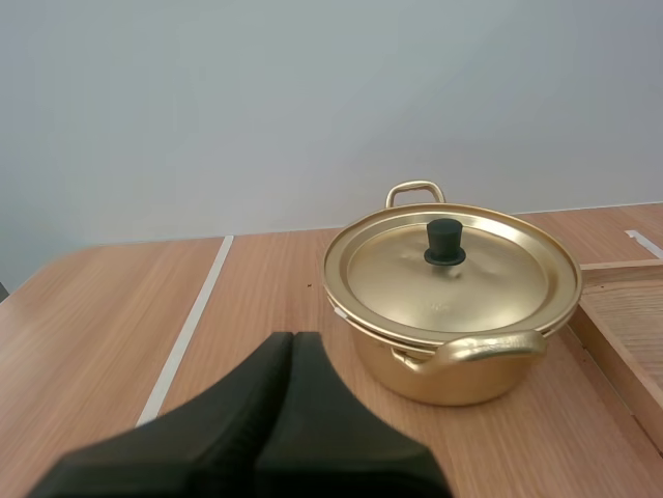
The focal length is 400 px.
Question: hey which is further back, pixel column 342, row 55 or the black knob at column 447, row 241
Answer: Pixel column 342, row 55.

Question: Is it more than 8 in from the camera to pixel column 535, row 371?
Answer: Yes.

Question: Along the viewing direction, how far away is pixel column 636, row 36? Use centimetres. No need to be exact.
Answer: ~38 cm.

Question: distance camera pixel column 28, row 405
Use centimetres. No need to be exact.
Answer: ~29 cm.

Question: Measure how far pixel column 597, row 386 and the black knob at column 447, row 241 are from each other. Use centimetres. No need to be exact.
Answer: ~14 cm.

